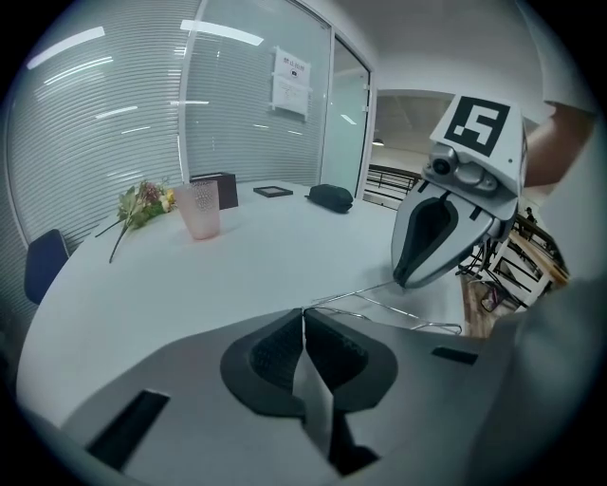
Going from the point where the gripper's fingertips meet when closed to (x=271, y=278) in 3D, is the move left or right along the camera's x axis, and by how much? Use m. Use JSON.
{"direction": "left", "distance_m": 0.048}

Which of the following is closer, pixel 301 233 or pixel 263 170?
pixel 301 233

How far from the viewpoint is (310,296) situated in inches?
6.05

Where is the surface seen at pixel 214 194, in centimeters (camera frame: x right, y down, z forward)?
(-15.5, -8.2, 22.1)

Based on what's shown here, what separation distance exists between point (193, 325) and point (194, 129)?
894 millimetres

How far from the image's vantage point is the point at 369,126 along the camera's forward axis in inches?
64.17

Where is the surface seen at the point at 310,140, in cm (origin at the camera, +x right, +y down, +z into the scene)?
(6.1, -86.0, 107.0)

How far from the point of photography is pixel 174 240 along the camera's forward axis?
22.7 cm

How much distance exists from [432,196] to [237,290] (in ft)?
0.784

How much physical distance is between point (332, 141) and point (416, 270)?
5.151 ft

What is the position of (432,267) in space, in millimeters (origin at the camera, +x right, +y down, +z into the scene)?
(116, 24, 102)

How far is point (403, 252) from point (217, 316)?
0.199 meters

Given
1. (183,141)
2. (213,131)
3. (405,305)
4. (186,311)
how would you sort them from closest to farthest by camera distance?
(186,311) < (405,305) < (183,141) < (213,131)

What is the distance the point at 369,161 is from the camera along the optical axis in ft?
6.323

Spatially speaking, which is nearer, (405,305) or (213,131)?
(405,305)

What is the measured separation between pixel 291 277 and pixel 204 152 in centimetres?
85.2

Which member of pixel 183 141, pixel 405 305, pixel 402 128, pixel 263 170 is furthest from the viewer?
pixel 402 128

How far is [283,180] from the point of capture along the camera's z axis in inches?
41.66

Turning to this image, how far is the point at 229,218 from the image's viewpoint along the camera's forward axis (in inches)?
12.91

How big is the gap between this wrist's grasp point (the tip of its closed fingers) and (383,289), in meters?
0.109

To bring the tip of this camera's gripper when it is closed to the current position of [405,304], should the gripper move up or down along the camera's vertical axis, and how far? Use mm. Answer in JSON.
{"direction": "down", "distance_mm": 23}

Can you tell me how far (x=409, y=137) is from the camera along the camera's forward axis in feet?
8.629

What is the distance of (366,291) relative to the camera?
0.161m

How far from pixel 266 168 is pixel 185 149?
522 millimetres

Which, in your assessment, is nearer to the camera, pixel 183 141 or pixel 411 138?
pixel 183 141

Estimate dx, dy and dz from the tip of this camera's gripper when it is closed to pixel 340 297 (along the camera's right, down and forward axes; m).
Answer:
(0.034, 0.011, 0.043)

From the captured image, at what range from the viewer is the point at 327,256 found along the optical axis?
0.220 meters
